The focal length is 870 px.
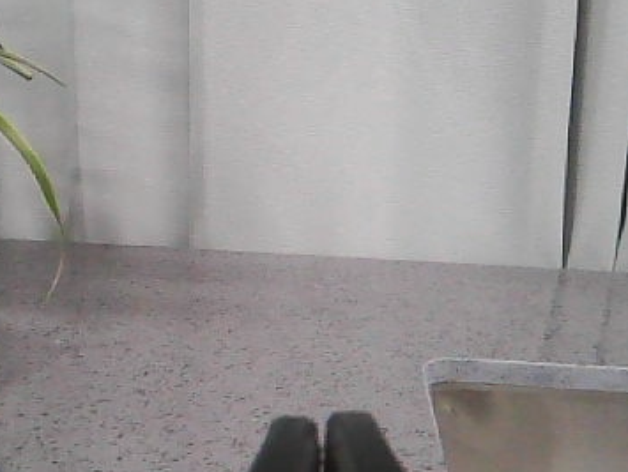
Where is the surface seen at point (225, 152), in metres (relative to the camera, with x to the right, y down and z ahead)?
(-0.065, -0.061, 0.647)

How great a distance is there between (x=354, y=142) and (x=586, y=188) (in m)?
0.175

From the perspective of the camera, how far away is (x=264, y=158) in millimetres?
648

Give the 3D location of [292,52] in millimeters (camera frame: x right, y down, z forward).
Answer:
(-15, -131, 626)

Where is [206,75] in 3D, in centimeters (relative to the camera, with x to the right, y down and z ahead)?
(-7.7, -11.5, 63.1)

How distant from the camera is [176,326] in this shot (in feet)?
1.718

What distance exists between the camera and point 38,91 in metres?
0.639

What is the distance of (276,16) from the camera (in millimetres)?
618

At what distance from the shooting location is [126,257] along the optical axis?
641 millimetres

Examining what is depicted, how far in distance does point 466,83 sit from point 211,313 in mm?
250

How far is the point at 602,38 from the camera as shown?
61.8cm

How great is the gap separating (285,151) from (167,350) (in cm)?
21.2

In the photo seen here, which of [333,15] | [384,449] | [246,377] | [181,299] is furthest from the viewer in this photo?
[333,15]

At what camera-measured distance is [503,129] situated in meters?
0.639

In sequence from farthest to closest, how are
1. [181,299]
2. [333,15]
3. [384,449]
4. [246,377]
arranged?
[333,15] > [181,299] > [246,377] > [384,449]

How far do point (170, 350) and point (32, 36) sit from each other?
0.275 meters

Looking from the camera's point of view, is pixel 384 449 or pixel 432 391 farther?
pixel 432 391

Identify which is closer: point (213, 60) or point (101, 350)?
point (101, 350)

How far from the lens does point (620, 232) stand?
2.162 ft

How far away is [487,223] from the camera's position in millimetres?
659

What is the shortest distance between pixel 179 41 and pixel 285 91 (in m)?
0.082

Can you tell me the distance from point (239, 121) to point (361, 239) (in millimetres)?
128

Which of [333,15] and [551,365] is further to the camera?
[333,15]
